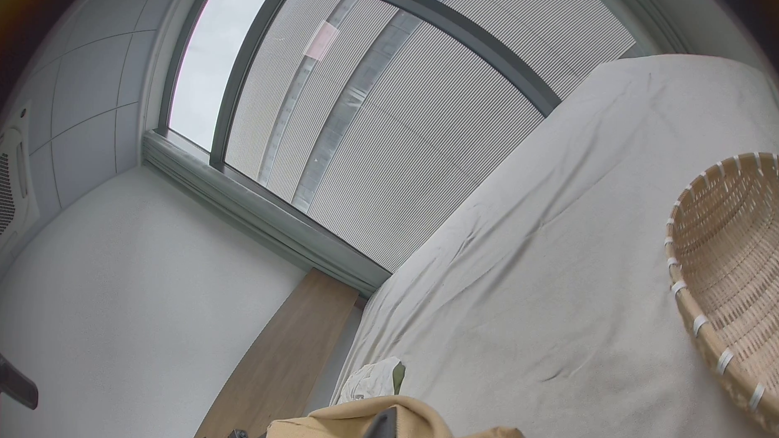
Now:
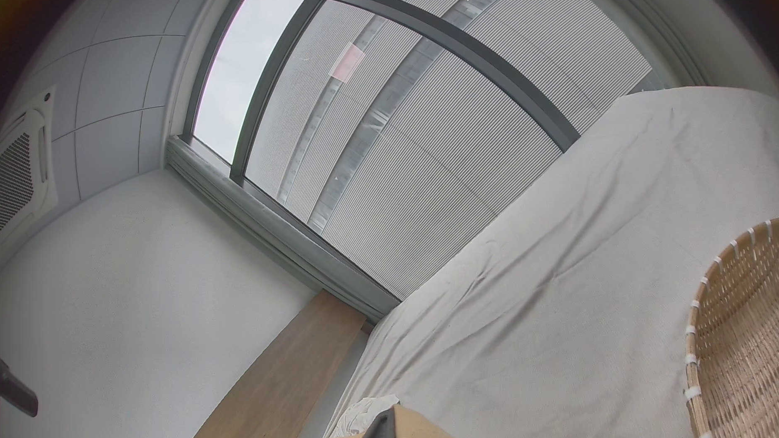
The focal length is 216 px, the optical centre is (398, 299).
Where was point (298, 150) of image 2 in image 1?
[278, 129]
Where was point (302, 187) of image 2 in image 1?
[281, 171]
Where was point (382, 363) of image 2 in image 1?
[379, 331]
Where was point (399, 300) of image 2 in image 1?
[390, 273]
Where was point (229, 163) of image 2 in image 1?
[208, 151]
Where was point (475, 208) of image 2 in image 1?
[460, 175]
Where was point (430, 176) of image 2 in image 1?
[413, 146]
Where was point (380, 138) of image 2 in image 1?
[359, 116]
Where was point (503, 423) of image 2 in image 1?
[505, 360]
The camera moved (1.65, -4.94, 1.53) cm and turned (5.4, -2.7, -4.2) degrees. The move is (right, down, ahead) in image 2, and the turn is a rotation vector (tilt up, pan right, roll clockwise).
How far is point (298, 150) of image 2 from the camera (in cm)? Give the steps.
In image 1: (278, 129)
Lens distortion: too large to triangulate
Depth by eye ~ 113.0 cm
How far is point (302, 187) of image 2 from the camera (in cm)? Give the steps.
In image 1: (281, 171)
Lens distortion: too large to triangulate
Depth by eye ~ 126.8 cm
